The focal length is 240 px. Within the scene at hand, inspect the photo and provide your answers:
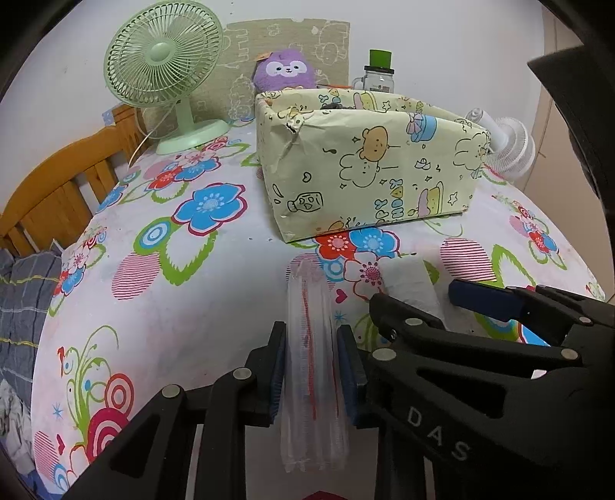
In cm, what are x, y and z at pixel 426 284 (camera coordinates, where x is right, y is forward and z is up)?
(7.3, 13.5, -1.0)

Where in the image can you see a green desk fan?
[162, 73]

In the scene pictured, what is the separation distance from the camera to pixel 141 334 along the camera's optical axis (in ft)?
0.425

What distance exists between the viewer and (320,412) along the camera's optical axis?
0.268ft

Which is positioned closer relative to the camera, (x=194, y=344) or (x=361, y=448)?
(x=361, y=448)

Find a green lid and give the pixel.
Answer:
(380, 59)

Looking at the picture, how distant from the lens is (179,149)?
0.369 metres

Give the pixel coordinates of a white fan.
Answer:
(507,146)

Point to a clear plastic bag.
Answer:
(313, 346)

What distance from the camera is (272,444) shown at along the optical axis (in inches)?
3.67

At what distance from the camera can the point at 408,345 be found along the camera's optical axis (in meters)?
0.074

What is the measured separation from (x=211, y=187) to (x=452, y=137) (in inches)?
10.04

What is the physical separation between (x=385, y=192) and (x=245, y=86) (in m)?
0.540

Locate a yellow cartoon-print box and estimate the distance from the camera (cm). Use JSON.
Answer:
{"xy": [369, 162], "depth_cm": 13.8}

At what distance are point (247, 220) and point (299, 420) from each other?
6.73 inches

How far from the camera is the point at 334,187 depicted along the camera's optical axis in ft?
0.480

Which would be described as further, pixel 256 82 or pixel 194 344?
pixel 256 82

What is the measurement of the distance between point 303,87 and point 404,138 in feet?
1.333

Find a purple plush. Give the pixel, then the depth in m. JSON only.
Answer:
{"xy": [285, 71], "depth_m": 0.377}

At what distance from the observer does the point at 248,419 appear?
6.2cm

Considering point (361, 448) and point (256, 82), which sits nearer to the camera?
point (361, 448)

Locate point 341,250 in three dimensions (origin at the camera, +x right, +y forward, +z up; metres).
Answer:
(0.024, 0.178, 0.013)

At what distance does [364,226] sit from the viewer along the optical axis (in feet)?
0.627
